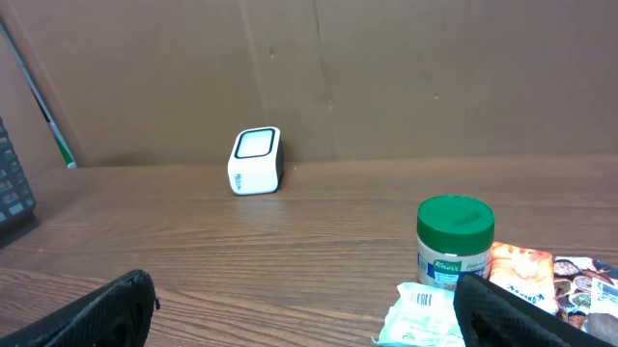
Q: The green-lidded jar seen at (455, 240) right of the gripper?
A: yes
Q: How much up-down offset separates the teal packet seen at (424, 313) from the TCP's approach line in the tool frame?
A: down by 15.3cm
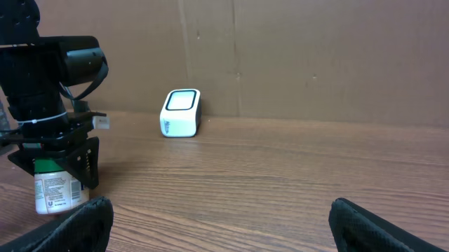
Q: The printed label right of the gripper?
A: no
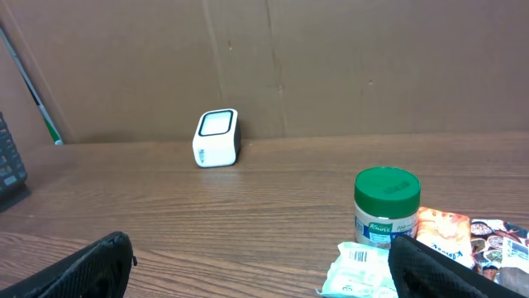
Q: The orange packet seen at (447, 232) right of the gripper?
A: yes
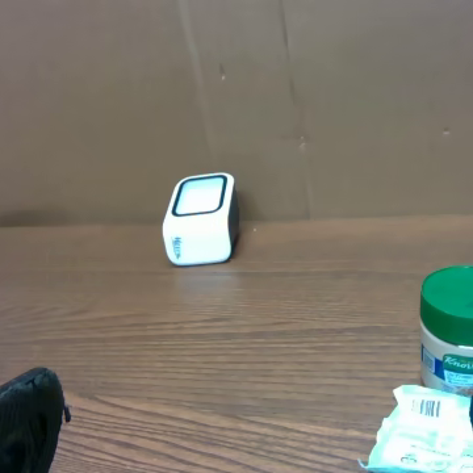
Q: The barcode seen at (428, 407) right of the gripper?
A: yes
